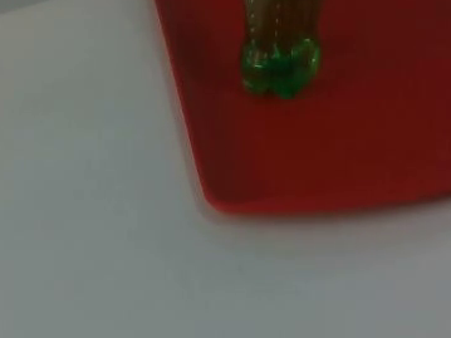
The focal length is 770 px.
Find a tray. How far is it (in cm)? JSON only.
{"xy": [406, 116], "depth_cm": 58.4}
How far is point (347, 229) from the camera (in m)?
0.526
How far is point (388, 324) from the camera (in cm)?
47.4
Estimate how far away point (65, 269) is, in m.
0.533
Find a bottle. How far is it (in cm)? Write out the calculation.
Location: (280, 58)
Edges: (247, 27), (317, 28)
Span in pixels = sqrt((317 - 247)^2 + (28 - 27)^2) = 70 px
Actual span: about 5.2 cm
Distance from the camera = focal length * actual span / span in pixels = 770 * 5.2 / 70 = 57.2 cm
